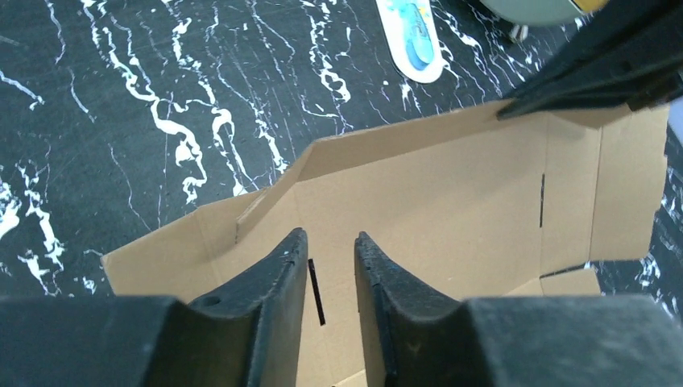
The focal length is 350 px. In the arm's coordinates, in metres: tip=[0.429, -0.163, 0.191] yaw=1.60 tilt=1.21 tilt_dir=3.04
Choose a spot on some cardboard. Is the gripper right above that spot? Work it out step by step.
Cardboard: at (491, 201)
Spot straight below the gripper: (268, 273)
Offset right in the image ≈ 0.188 m
Offset up in the image ≈ 0.064 m
Image right, in the arm's axes = (cos(yaw), sin(yaw)) = (cos(1.60), sin(1.60)) = (-0.029, 1.000)
Image up, in the arm's axes = (-sin(yaw), cos(yaw)) = (-1.000, -0.029)
Move = offset right × image right + offset up × image up = 0.188 × (-0.029, 1.000) + 0.064 × (-1.000, -0.029) = (-0.069, 0.186) m
New position = tip + move = (0.429, -0.163) + (-0.069, 0.186) = (0.360, 0.023) m
Length of the move = √((-0.069)² + 0.186²) = 0.198 m
Lined up (within 0.02 m)? 0.198 ≥ 0.02, so no
